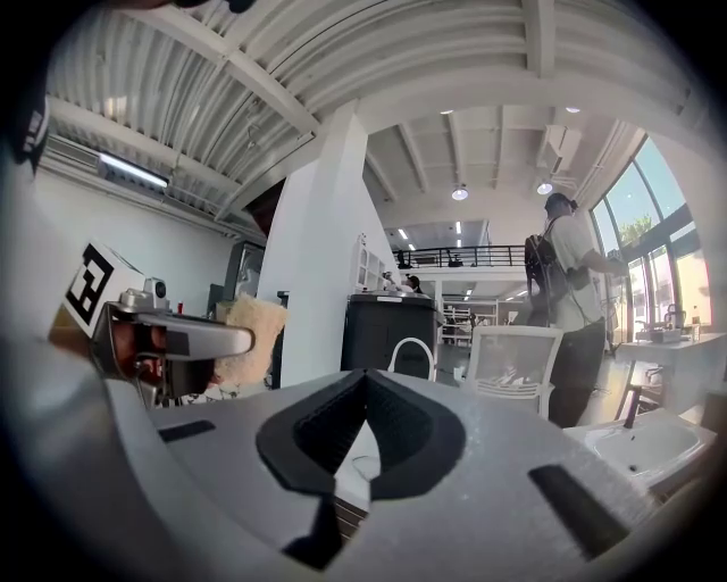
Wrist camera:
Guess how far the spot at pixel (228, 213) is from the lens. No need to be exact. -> 2.5 m
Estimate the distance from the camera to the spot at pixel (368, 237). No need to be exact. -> 2.8 m
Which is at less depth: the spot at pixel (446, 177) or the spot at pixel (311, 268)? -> The spot at pixel (311, 268)
